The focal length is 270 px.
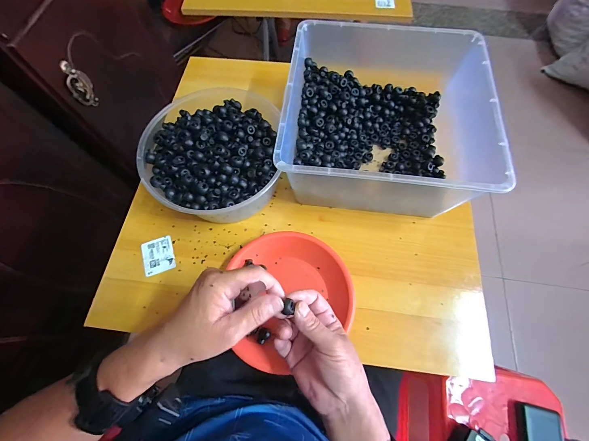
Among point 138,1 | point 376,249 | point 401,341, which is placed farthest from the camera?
point 138,1

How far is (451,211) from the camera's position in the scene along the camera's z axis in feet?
1.522

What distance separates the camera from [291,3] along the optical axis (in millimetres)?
723

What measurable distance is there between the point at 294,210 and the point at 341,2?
0.616m

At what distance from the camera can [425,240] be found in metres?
0.450

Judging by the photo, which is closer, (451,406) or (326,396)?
(326,396)

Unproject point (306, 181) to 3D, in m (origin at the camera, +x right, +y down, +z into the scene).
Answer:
(0.019, -0.060, 0.414)

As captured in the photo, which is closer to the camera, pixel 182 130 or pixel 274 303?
pixel 274 303

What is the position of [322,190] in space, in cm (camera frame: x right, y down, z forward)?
(4.5, -4.9, 43.1)

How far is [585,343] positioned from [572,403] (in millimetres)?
227

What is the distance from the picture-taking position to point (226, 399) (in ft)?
1.332

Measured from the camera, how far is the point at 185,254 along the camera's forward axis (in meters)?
0.448

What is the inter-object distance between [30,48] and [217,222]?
388mm

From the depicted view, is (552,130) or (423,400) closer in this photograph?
(423,400)

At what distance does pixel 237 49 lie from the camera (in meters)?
1.310

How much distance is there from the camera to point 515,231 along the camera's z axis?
4.052ft

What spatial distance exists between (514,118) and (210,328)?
64.45 inches

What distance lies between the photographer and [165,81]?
0.789 metres

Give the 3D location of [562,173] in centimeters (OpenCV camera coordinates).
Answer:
(108.4, -19.3, 109.2)

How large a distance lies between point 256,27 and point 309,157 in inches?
43.70

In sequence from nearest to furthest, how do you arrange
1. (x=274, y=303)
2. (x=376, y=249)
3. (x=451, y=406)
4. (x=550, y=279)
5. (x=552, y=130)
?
(x=274, y=303) < (x=376, y=249) < (x=451, y=406) < (x=550, y=279) < (x=552, y=130)

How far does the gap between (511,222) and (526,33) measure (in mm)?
859

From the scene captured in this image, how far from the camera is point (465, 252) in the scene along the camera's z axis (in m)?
0.440
